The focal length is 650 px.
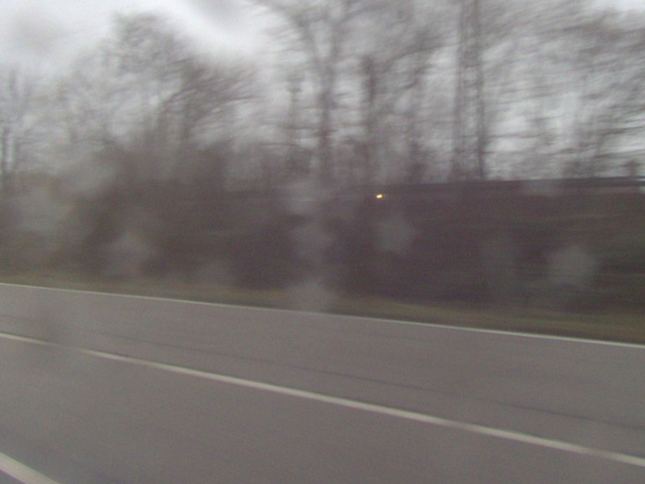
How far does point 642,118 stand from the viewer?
27.0 m

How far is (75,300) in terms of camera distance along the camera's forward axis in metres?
13.5

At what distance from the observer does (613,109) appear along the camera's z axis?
2730 cm

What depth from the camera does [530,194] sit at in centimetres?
1478

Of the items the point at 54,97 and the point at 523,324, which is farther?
the point at 54,97

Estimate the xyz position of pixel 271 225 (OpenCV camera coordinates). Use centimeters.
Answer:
(-160, -52, 2125)

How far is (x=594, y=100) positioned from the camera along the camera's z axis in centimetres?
2984

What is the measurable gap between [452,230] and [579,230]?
311 cm

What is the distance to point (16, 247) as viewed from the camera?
28.5m

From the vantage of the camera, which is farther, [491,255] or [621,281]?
[491,255]

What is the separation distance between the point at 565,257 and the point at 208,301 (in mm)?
7581

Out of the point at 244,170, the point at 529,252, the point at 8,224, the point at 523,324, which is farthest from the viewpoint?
the point at 8,224

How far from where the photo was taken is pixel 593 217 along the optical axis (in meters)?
15.1

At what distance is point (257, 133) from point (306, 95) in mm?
2664

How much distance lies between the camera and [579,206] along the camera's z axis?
1530cm

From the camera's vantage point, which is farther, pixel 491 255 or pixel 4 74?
pixel 4 74

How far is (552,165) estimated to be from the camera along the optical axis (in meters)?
31.2

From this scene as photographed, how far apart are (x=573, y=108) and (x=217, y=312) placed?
81.1 feet

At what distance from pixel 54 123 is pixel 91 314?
34.9 meters

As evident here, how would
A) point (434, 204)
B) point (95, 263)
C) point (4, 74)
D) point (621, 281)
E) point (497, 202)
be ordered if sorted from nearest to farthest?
point (621, 281) < point (497, 202) < point (434, 204) < point (95, 263) < point (4, 74)

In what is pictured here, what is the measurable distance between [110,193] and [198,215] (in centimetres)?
897

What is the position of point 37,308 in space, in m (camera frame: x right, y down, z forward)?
(-5.06, 1.15, 11.92)

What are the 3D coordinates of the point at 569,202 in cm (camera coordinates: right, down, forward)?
(602, -94, 1569)
